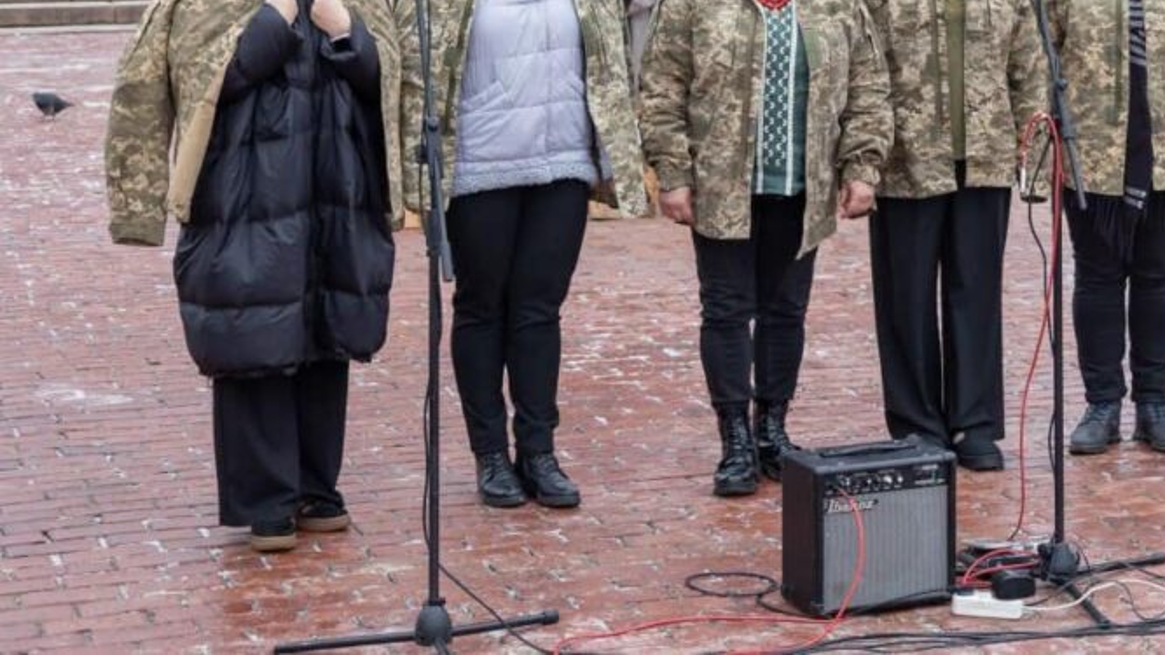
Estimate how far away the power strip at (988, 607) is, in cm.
561.7
